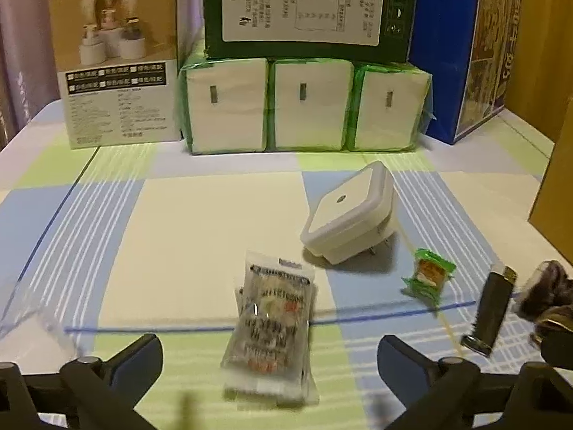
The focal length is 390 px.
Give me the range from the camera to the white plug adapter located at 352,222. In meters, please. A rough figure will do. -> It's about 0.23 meters away.
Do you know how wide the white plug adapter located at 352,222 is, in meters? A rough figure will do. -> Looks like 0.07 meters.
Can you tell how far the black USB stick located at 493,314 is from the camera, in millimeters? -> It's 220 millimeters away.
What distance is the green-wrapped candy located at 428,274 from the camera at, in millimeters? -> Depth: 240 millimeters.
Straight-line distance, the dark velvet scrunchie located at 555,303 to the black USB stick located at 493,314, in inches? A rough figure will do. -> The distance is about 2 inches.
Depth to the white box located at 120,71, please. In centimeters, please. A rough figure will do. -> Roughly 35 centimeters from the viewpoint.
